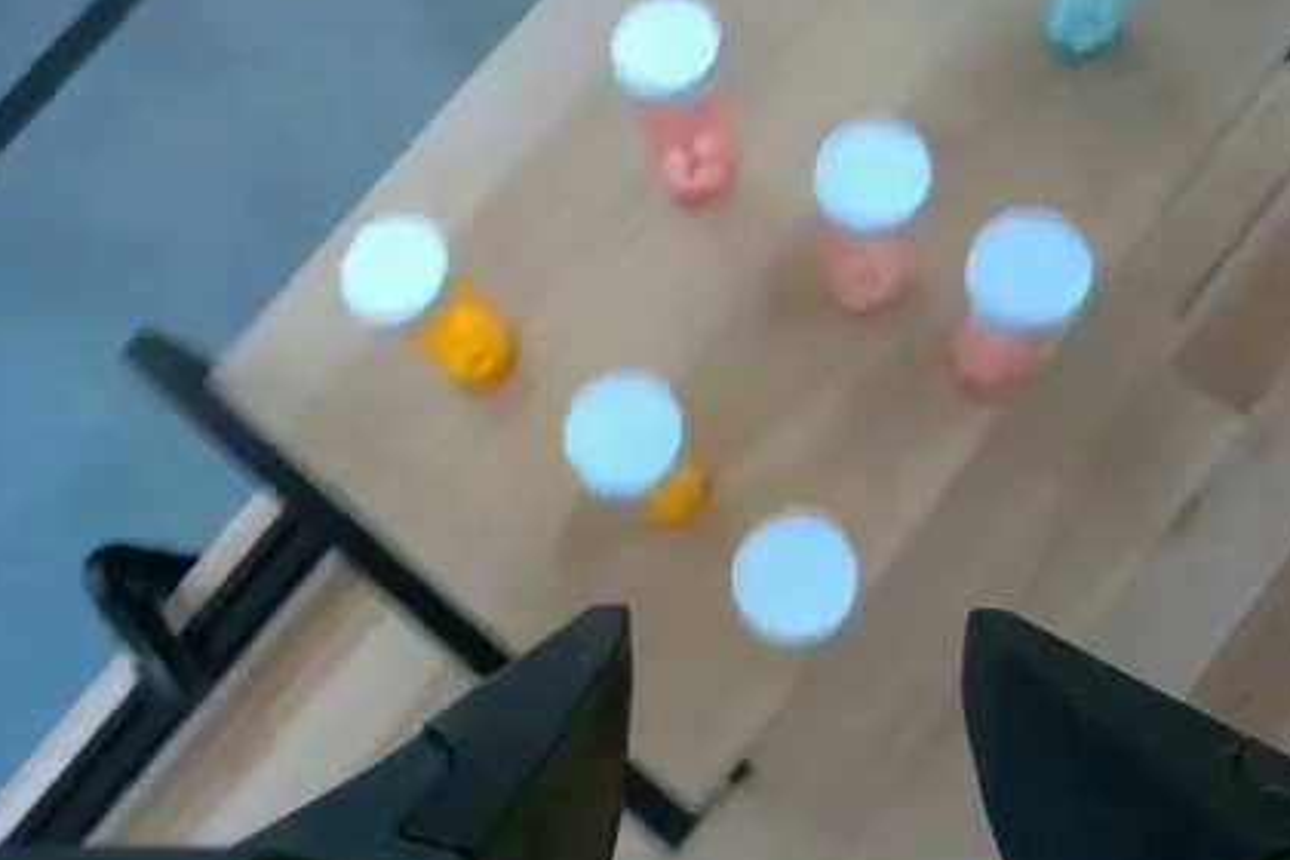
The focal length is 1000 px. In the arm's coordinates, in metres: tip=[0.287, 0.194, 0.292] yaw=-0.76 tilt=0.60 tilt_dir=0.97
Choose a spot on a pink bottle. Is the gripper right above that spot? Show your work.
Pink bottle: at (668, 35)
Going straight down, the gripper lands at: (838, 712)
Offset right in the image ≈ -0.034 m
Offset up in the image ≈ 0.156 m
Image right, in the arm's axes = (cos(yaw), sin(yaw)) = (cos(-0.76), sin(-0.76)) = (0.725, -0.689)
Image up, in the arm's axes = (-sin(yaw), cos(yaw)) = (0.689, 0.725)
Move = offset right · image right + offset up · image up = -0.034 · (0.725, -0.689) + 0.156 · (0.689, 0.725) = (0.083, 0.137) m
Goal = tip + move = (0.287, 0.194) + (0.083, 0.137) = (0.370, 0.331) m
Distance to move = √(0.083² + 0.137²) = 0.160 m
Lined up (within 0.02 m)? 0.160 ≥ 0.02, so no
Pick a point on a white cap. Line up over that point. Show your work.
White cap: at (797, 569)
Going straight down, the gripper lands at: (838, 712)
Offset right in the image ≈ -0.006 m
Offset up in the image ≈ 0.025 m
Image right, in the arm's axes = (cos(yaw), sin(yaw)) = (cos(-0.76), sin(-0.76)) = (0.725, -0.689)
Image up, in the arm's axes = (-sin(yaw), cos(yaw)) = (0.689, 0.725)
Move = offset right · image right + offset up · image up = -0.006 · (0.725, -0.689) + 0.025 · (0.689, 0.725) = (0.013, 0.022) m
Goal = tip + move = (0.287, 0.194) + (0.013, 0.022) = (0.300, 0.216) m
Distance to move = √(0.013² + 0.022²) = 0.026 m
Lined up before moving (within 0.02 m)? 0.026 ≥ 0.02, so no
